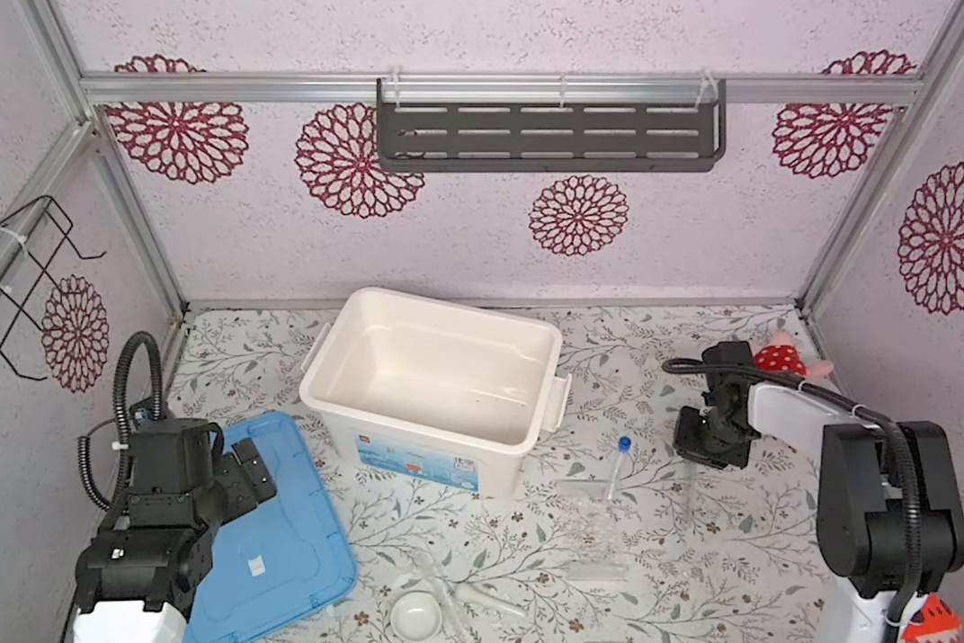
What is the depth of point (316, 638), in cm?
85.8
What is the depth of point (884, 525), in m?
0.536
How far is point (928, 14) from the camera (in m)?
0.891
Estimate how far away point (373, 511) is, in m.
0.978
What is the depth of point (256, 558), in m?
0.918
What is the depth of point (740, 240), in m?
1.183
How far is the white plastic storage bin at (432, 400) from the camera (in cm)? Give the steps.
True size ≈ 28.0 cm
Endpoints: (417, 493), (447, 307)
Size in the image = √((447 - 417)² + (493 - 307)²) = 188 px
Focal length ≈ 670 px
Depth = focal length × true size / size in the image = 670 × 28.0 / 188 = 99.8 cm
